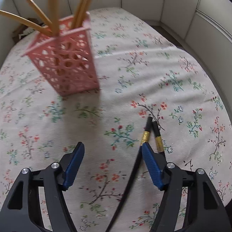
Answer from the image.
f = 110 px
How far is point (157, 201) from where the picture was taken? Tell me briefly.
107 mm.

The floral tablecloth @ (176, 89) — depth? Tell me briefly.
Estimated at 168 mm.

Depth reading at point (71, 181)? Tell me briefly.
70 mm, roughly.

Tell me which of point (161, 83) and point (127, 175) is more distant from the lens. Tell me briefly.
Point (161, 83) is further away.

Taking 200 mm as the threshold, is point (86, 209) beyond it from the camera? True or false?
False

